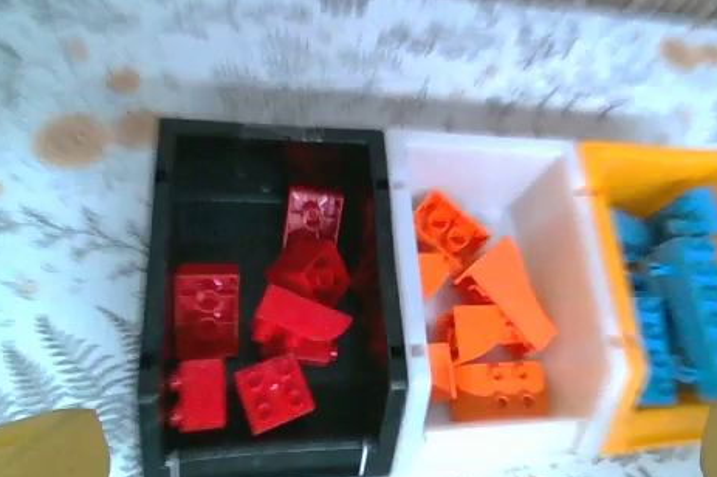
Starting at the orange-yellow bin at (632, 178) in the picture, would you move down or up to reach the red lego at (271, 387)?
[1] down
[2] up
[1]
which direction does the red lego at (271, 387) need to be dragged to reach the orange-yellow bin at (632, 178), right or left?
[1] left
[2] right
[2]
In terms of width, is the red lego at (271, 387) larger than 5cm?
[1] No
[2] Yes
[1]
